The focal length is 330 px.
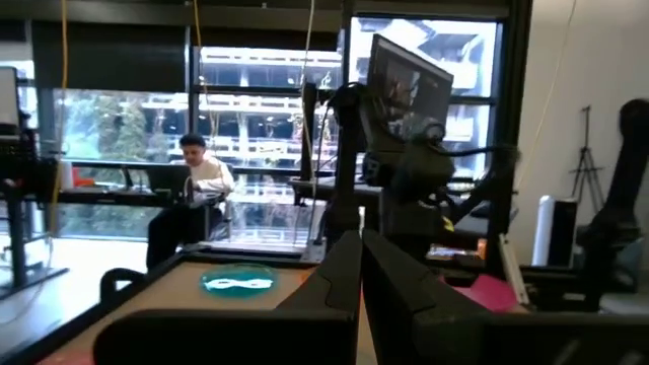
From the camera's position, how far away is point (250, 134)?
3.140 m

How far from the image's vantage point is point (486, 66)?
10.391 ft

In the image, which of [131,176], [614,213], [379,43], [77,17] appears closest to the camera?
[614,213]

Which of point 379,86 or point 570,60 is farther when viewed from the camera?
point 570,60

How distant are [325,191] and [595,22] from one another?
3.412 m

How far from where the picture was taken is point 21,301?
206.2cm

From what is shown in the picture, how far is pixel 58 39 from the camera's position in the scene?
115.22 inches

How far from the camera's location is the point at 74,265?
8.725 ft

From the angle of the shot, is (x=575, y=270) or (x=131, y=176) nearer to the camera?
(x=575, y=270)

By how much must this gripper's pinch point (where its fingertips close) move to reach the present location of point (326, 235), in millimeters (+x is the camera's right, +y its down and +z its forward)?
(-13, 96, 652)

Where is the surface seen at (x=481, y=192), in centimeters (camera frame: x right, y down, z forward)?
(35.0, 1.4, 74.4)

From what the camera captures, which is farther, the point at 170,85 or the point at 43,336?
the point at 170,85

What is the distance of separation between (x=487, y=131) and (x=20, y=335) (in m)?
3.902

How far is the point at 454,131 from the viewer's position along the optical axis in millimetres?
3365

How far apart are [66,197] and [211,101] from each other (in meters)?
1.529

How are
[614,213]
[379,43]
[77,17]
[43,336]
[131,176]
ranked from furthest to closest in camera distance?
1. [77,17]
2. [131,176]
3. [379,43]
4. [614,213]
5. [43,336]

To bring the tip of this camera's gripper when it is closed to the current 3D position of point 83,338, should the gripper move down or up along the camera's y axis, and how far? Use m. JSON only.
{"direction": "down", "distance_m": 0.198}

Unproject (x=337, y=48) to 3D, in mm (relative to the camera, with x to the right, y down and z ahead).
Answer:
(91, -1287, 3058)

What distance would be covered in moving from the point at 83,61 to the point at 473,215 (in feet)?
11.523

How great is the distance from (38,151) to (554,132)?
13.271 ft

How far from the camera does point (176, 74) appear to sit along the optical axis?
2.999m

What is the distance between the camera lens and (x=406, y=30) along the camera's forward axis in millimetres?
3089

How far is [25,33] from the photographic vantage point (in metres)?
2.892

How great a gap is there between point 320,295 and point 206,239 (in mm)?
2431

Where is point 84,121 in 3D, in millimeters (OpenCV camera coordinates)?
(-2280, -609, 3052)

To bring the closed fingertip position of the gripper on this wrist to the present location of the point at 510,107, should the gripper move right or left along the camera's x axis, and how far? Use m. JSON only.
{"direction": "right", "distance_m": 0.371}

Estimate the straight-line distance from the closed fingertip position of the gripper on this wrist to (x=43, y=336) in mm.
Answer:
549
